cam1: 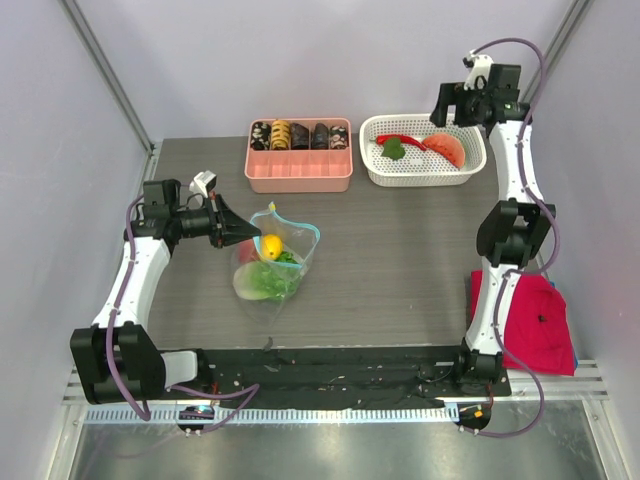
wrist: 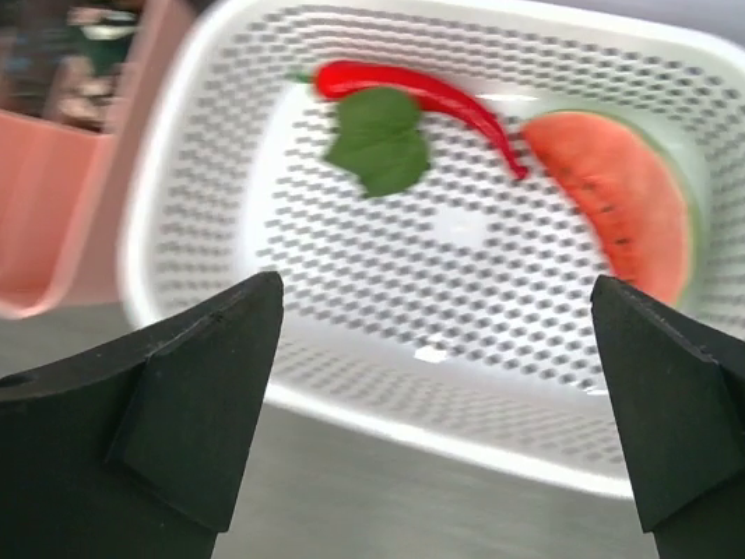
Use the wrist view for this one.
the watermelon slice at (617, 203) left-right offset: 10.8 centimetres right
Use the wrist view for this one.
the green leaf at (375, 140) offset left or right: 4.4 centimetres left
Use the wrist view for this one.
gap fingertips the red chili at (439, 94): 23.8 centimetres
